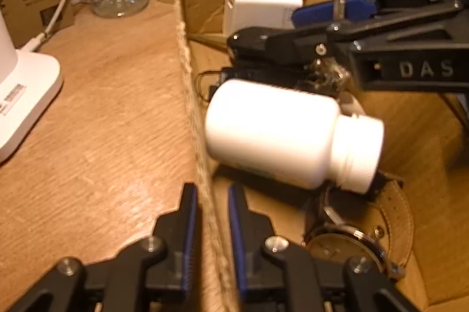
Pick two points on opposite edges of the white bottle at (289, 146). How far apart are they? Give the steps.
True size ≈ 4.0 cm
Endpoints: (283, 181), (301, 92)
Size in the image = √((301 - 283)² + (181 - 92)²) = 91 px
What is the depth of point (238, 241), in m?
0.08
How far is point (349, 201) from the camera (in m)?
0.13
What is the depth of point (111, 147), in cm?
15.0
